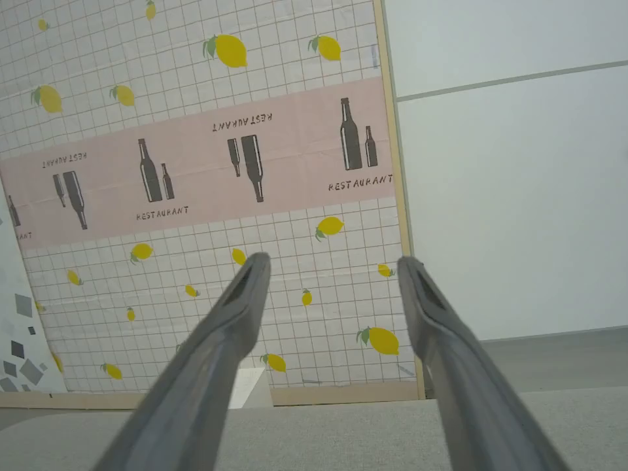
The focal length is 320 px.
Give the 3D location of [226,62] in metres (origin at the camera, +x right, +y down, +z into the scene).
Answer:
(-0.229, -0.460, 0.861)

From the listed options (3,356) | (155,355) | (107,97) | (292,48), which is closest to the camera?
(292,48)

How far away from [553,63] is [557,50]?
3.7 cm

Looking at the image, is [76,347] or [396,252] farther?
[76,347]

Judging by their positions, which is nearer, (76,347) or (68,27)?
(68,27)

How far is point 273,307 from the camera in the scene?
3.141 feet

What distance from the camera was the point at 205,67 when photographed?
0.873m

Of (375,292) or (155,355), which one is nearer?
(375,292)

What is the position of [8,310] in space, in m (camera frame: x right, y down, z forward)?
(-1.083, 0.267, 1.145)

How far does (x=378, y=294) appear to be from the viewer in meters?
0.888

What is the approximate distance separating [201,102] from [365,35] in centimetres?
46.4

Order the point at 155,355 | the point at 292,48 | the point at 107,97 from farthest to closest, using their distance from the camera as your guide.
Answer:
the point at 155,355
the point at 107,97
the point at 292,48

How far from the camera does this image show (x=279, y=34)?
825 mm

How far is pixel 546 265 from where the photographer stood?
3.165ft

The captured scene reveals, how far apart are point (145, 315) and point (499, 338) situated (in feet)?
3.751

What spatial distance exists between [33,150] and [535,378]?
1.673 metres

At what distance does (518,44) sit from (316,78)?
0.579 m

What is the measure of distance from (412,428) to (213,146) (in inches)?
31.93

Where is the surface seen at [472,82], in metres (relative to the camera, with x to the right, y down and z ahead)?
(0.457, -0.438, 0.906)

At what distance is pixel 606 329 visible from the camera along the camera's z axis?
0.964 meters

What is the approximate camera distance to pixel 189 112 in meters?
0.902

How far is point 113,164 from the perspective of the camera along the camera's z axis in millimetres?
968

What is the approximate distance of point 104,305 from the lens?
3.494 feet
